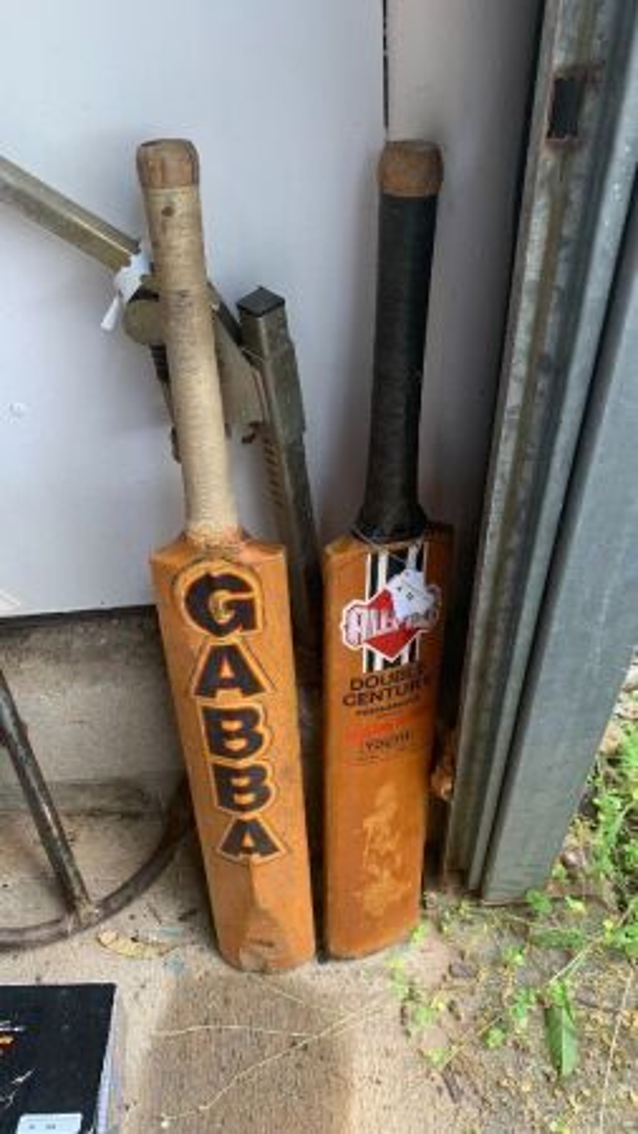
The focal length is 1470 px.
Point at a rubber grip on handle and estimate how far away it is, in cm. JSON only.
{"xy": [399, 338], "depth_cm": 111.0}
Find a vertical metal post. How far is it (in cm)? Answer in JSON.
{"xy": [286, 454], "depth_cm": 119.0}
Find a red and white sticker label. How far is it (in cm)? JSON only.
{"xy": [392, 608], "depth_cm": 122.8}
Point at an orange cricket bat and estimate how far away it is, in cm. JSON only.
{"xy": [228, 618], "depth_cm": 116.4}
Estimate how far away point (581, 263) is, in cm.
96.2
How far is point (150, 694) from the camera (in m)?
1.44
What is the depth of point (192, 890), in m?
1.50
